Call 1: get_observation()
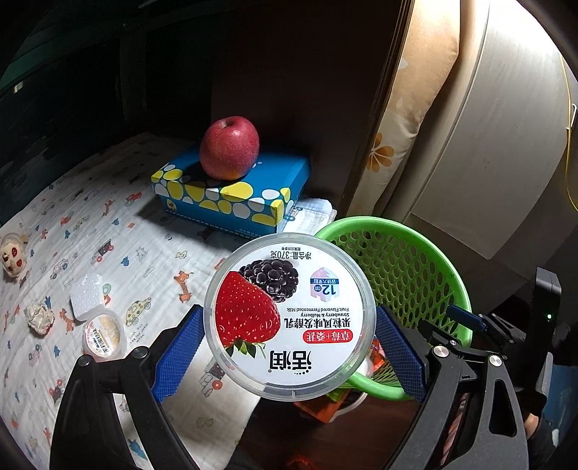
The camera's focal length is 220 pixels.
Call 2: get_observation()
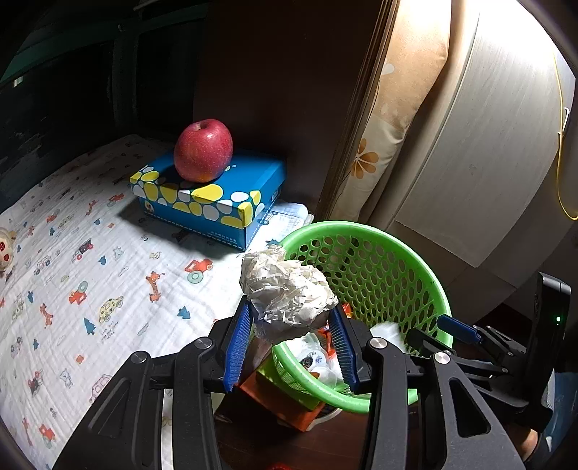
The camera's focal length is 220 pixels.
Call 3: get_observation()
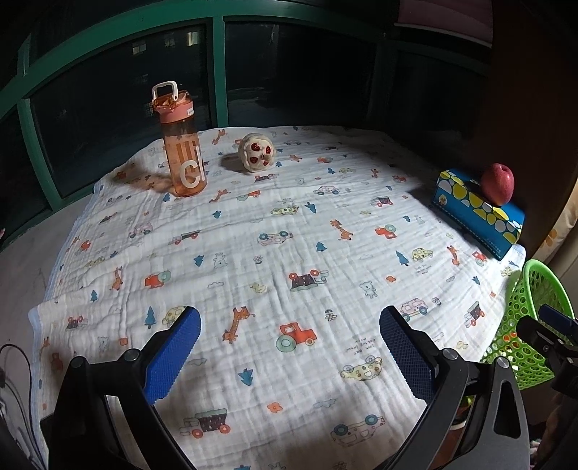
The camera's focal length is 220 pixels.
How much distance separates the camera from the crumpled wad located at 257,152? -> around 44.4 cm
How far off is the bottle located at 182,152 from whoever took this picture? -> around 35.6 cm
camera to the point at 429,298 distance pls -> around 26.6 cm
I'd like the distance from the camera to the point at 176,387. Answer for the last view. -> around 18.1 cm
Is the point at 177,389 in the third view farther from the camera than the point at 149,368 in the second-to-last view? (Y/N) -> Y
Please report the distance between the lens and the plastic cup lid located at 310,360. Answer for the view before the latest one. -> around 35.8 cm
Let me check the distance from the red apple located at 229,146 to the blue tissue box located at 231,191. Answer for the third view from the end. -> around 6.0 cm
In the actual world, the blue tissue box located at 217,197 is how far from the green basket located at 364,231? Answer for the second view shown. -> around 22.4 cm
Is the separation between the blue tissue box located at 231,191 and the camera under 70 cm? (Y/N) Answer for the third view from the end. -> Y
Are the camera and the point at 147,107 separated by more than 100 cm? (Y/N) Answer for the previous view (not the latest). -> N
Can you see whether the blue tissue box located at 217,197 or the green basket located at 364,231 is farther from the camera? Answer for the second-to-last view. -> the green basket
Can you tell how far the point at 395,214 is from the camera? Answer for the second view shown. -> around 59.5 cm
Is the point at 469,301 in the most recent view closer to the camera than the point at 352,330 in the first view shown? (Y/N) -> N
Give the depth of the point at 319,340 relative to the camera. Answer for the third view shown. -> around 23.2 cm
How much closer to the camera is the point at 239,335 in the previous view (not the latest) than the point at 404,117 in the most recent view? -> 59.3 cm
